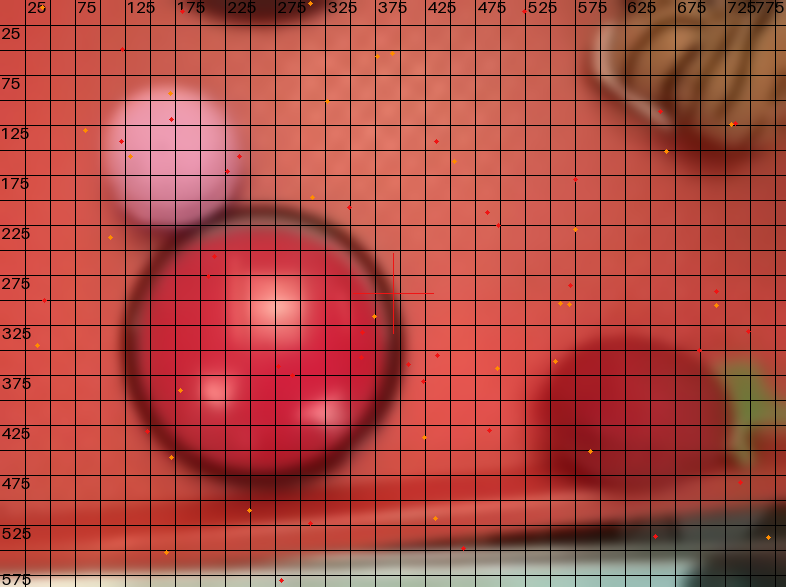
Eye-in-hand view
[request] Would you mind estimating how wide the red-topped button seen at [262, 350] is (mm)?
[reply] ~85 mm
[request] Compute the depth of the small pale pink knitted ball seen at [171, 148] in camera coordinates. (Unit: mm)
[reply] ~275 mm
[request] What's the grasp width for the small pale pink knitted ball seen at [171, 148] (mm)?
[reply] ~41 mm
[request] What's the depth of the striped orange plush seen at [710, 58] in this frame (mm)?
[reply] ~284 mm
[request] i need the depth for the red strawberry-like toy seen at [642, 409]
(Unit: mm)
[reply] ~279 mm
